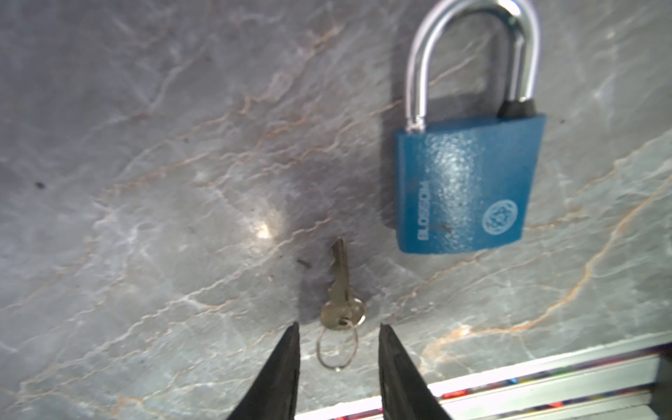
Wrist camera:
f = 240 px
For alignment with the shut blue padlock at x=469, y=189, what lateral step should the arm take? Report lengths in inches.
right by 1.4 inches
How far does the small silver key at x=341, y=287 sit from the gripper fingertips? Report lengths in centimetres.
1.9 centimetres
